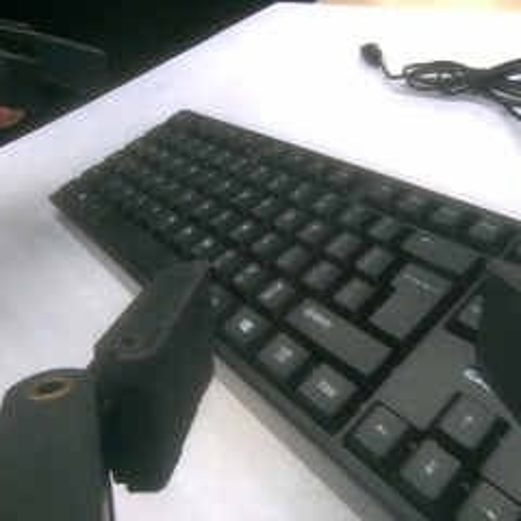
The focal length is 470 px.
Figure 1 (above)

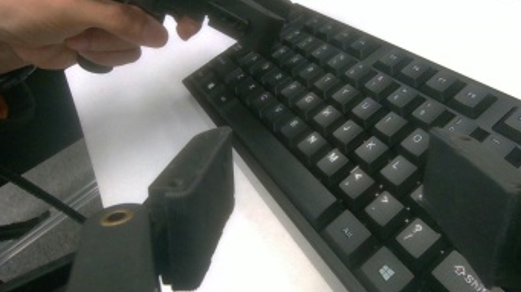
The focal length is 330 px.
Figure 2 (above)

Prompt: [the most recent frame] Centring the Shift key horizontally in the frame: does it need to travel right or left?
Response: left

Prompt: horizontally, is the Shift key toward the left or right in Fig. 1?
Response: right

